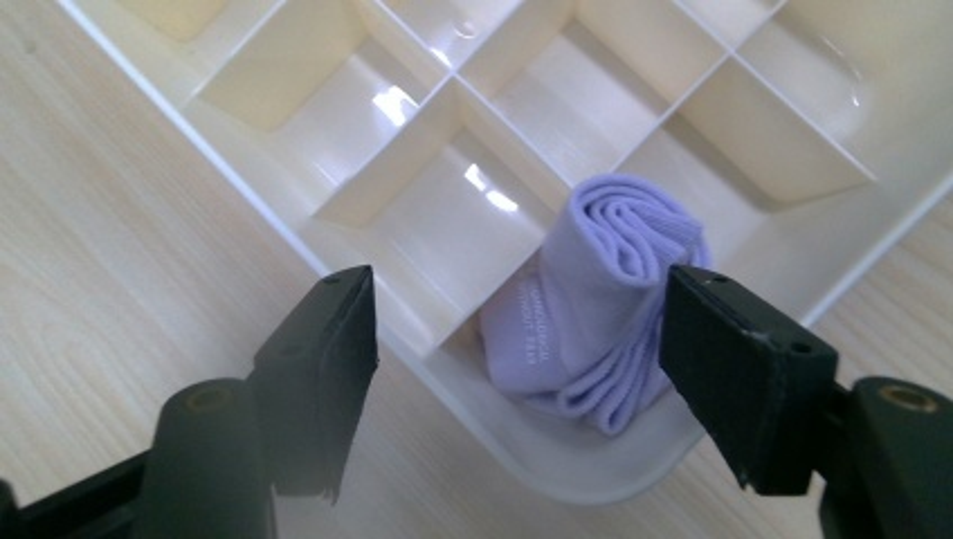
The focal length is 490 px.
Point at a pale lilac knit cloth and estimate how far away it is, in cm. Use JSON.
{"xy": [569, 320], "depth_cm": 13.8}
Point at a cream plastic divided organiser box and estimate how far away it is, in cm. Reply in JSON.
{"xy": [455, 117], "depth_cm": 17.9}
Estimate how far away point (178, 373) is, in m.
0.205
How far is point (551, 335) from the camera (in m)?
0.146
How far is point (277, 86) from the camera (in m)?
0.181
